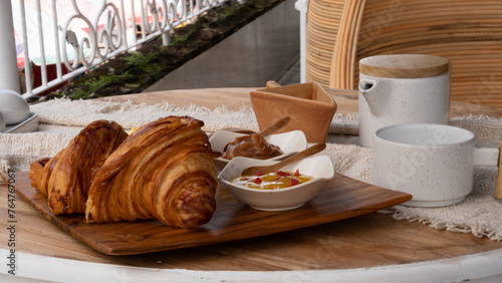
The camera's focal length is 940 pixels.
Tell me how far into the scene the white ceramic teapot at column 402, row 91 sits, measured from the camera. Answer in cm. Estimated at 98.9 centimetres.
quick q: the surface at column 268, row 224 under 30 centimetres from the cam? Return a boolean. False
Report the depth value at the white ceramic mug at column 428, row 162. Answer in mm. Depth: 824 millimetres.
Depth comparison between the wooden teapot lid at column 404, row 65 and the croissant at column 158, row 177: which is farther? The wooden teapot lid, it's more distant.
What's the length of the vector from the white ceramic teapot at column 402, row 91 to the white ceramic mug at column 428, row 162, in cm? About 18.0 centimetres, straight-line.
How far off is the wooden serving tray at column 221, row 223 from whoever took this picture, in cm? About 78.6 centimetres from the camera.
